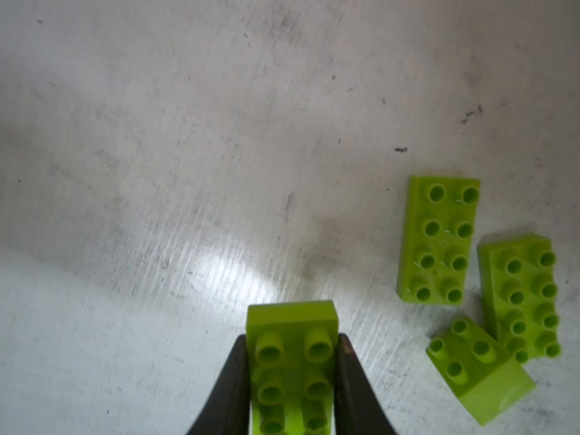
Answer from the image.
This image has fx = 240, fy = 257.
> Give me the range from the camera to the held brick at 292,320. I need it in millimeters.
84 millimeters
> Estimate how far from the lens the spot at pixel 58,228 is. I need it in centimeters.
13.9 centimeters
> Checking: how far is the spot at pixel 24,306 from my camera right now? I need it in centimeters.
14.6 centimeters
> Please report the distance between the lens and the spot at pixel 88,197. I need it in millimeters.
136 millimeters
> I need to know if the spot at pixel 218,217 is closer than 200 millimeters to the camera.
Yep
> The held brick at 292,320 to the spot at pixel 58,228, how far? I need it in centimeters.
14.5 centimeters
